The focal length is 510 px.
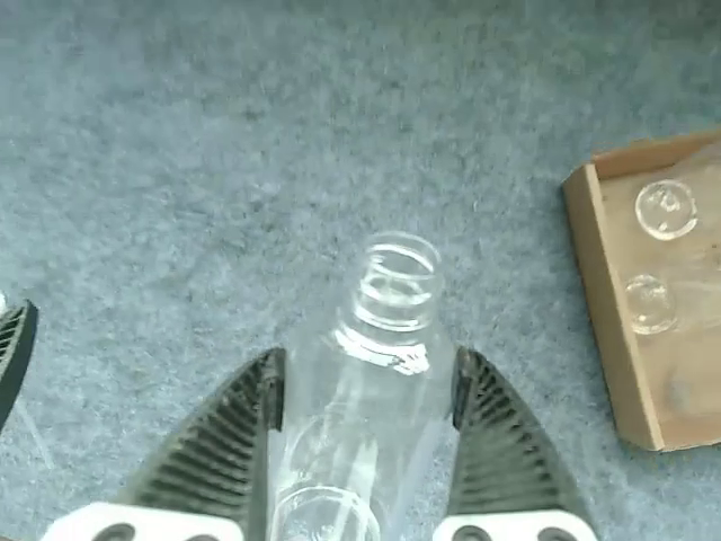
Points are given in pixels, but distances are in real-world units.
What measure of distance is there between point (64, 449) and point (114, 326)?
0.08 m

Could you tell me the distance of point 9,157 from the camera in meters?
0.32

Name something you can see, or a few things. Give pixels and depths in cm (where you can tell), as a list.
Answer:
- uncapped bottle (383, 326)
- cardboard box (592, 283): 28.9 cm

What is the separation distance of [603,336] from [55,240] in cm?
33.1

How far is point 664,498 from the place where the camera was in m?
0.29

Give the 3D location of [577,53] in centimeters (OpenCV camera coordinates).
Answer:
(12.6, -13.4, 31.5)

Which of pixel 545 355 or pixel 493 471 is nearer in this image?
pixel 493 471

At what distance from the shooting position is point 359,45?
31.8 centimetres

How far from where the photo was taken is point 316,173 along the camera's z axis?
0.31 m

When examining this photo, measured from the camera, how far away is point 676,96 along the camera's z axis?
31.2cm

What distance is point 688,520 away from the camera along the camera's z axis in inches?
11.42

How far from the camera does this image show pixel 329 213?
311 mm

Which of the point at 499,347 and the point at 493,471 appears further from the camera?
the point at 499,347

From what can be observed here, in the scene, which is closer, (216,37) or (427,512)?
(427,512)

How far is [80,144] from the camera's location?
0.32 metres

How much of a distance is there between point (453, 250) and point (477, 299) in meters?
0.03

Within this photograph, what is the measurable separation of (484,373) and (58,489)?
0.969ft

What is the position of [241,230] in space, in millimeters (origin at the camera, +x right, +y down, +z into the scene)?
(-80, -25, 311)
